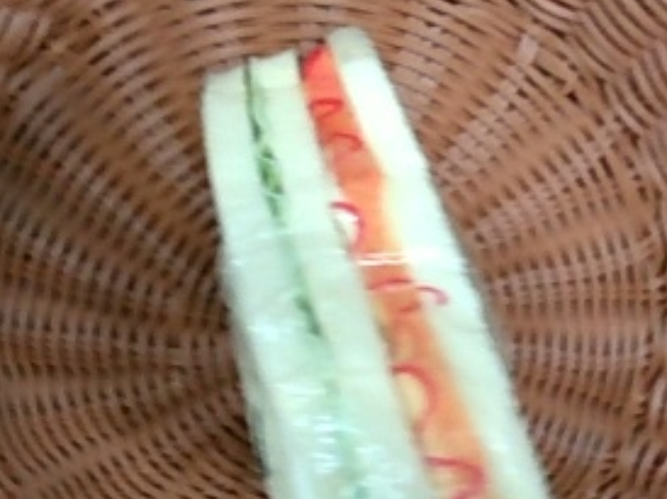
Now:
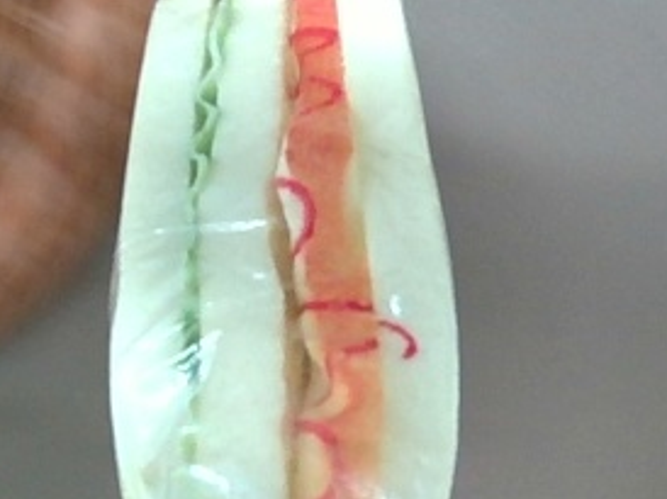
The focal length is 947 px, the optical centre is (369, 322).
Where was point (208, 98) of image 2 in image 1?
moved
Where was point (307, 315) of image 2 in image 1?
moved
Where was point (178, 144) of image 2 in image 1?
moved
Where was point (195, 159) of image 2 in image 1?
moved
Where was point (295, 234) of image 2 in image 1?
moved
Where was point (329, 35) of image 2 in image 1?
moved
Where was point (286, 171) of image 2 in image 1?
moved
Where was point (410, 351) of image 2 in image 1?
moved
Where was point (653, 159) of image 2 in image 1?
out of view
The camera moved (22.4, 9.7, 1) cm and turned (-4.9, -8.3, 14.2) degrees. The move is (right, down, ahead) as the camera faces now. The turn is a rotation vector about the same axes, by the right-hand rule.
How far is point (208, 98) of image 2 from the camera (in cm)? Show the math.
In image 1: it moved, so can't triangulate
Estimated depth ≈ 15.4 cm
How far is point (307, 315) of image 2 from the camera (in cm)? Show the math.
In image 1: it moved, so can't triangulate
Estimated depth ≈ 13.1 cm
